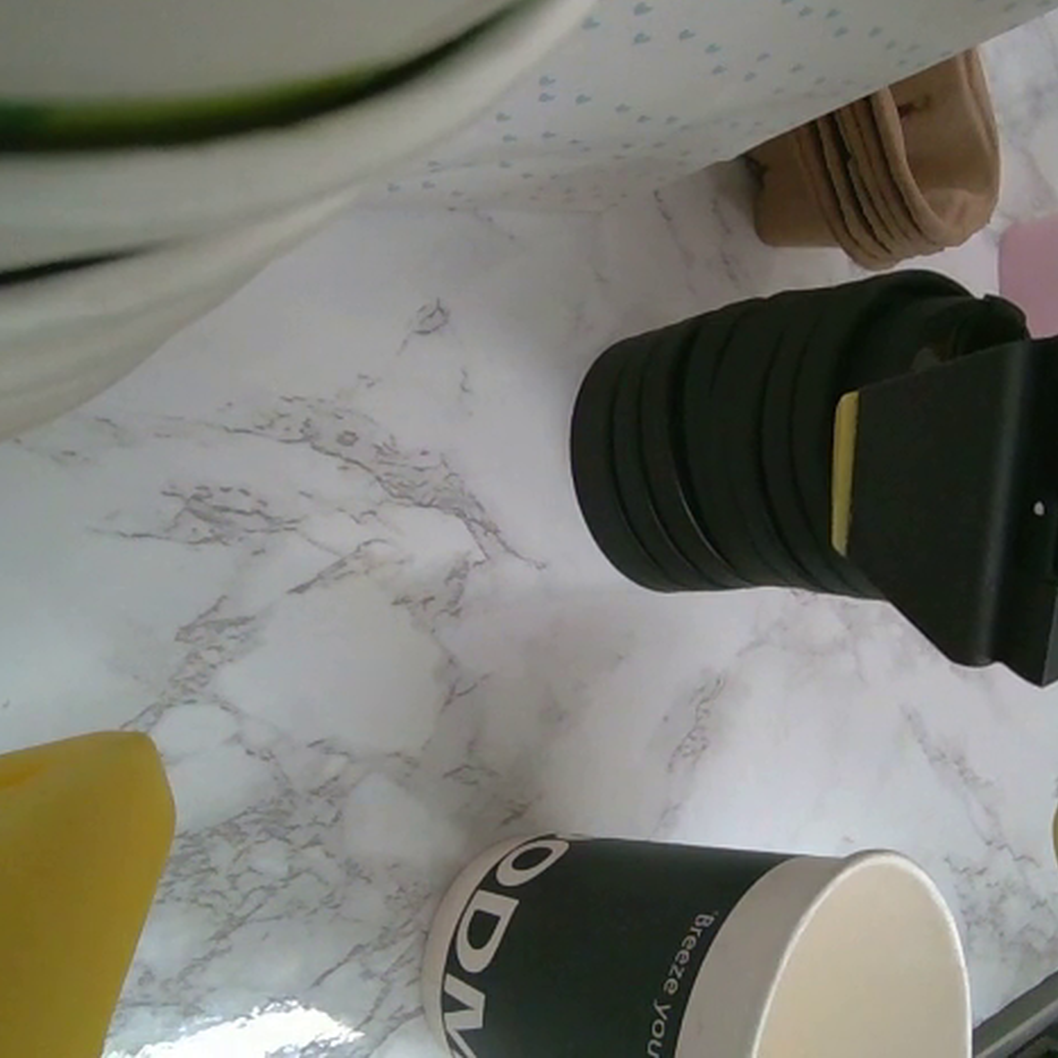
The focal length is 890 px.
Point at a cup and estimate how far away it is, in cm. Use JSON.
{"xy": [576, 945], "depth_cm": 18.7}
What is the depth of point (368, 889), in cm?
21.7
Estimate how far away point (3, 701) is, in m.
0.169
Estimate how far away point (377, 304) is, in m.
0.235
